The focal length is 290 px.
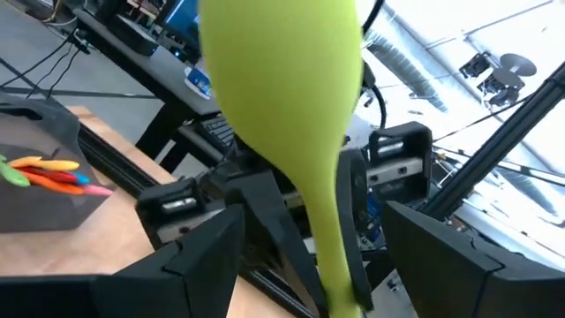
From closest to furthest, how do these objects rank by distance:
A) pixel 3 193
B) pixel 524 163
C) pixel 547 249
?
pixel 3 193
pixel 524 163
pixel 547 249

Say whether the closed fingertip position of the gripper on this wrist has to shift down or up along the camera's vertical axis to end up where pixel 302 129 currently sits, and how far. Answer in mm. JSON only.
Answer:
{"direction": "up", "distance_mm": 30}

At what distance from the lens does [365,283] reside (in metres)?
0.12

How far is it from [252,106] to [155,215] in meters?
0.11

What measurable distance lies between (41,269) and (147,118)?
3231 mm

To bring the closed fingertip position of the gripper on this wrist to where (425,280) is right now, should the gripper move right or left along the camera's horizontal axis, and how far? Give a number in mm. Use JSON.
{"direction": "right", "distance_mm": 29}

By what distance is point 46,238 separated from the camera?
0.36 metres

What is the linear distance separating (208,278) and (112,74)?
4316mm

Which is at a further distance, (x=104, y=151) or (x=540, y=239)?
(x=540, y=239)

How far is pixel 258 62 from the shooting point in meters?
0.08

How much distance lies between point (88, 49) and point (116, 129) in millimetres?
1887

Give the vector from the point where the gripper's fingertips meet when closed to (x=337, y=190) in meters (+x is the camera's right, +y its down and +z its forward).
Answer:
(0.017, -0.005, 0.037)

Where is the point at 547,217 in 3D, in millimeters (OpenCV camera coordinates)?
(3998, 846, 4301)

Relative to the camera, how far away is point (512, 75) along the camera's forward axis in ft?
10.74

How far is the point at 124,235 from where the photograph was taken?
1.512ft

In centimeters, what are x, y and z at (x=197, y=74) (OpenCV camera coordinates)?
(-30.8, -30.7, 100.3)

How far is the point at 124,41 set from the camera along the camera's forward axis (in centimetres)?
88.3

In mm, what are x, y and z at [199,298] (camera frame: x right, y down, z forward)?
(-20, 32, 66)

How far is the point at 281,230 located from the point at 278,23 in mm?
93

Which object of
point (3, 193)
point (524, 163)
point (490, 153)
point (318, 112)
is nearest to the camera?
point (318, 112)

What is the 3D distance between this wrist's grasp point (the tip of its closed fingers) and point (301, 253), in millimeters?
28

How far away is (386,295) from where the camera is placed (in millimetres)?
4031

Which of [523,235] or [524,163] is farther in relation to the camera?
[523,235]

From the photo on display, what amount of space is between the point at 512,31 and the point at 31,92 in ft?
16.13

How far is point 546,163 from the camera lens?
3.52m

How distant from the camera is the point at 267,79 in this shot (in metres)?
0.08

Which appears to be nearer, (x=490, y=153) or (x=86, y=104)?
(x=490, y=153)
